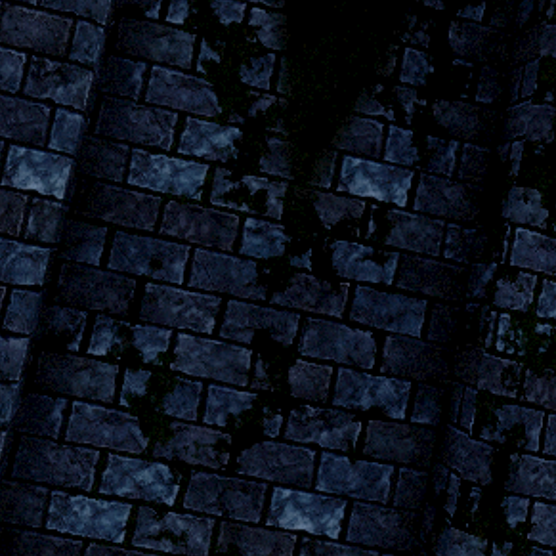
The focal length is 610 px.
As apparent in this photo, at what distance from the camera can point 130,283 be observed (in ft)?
8.88

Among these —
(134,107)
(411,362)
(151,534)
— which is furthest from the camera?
(411,362)

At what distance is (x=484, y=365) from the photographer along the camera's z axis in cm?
285

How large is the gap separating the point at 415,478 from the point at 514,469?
0.44 metres

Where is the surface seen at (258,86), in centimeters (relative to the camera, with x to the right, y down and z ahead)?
(-10, -90, 277)

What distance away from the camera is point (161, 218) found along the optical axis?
2.72 metres

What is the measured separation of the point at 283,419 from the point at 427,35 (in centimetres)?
193

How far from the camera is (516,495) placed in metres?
2.88

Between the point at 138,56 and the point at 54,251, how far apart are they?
96 cm

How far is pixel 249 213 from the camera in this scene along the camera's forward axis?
2.81 metres

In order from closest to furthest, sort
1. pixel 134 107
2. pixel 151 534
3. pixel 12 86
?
pixel 12 86 < pixel 134 107 < pixel 151 534

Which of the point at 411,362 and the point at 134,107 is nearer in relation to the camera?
the point at 134,107

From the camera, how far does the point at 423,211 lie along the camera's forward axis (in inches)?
118

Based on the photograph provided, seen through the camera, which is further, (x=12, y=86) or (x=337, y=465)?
(x=337, y=465)

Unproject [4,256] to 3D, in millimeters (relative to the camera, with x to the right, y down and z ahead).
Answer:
(-1086, -86, 2296)

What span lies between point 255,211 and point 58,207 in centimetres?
90

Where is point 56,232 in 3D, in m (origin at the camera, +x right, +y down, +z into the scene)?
(-0.93, -0.20, 2.44)

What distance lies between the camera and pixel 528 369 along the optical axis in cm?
286

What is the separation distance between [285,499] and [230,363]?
0.66m

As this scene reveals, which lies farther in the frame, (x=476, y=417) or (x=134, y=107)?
(x=476, y=417)

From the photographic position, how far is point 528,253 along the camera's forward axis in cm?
282

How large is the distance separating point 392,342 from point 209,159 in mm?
1208

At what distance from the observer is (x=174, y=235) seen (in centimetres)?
274
